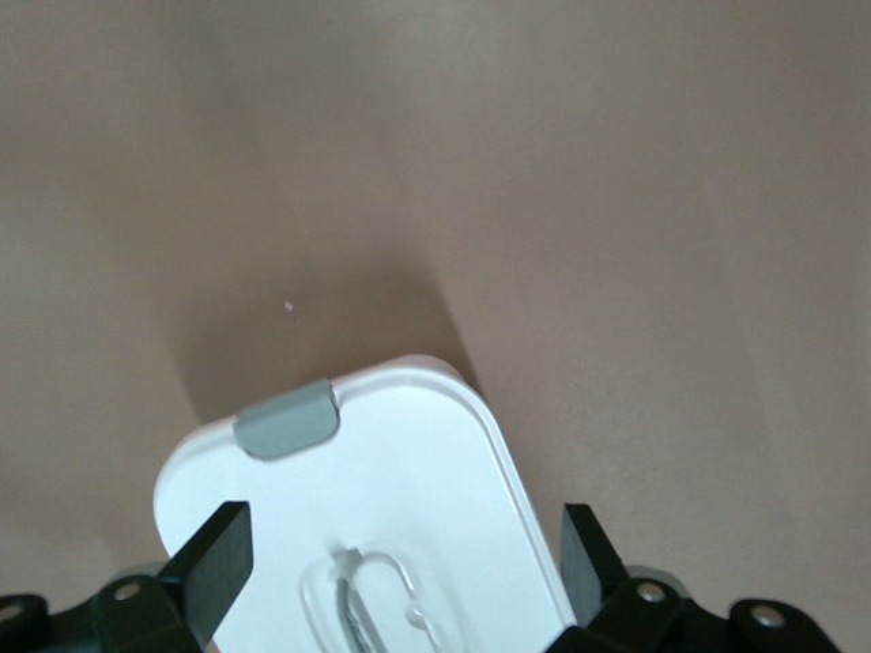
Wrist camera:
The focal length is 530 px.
Guess how far the lid is from the lens. Answer in a sentence.
=> I'd estimate 13.0 inches.
Gripper needs to go left or right to reach the lid? Tell me briefly.
=> Should be left.
Teleop check: in the wrist view, should I jog up or down to line up with the lid, and how far? Tell me briefly.
=> 3.3 inches down in the wrist view.
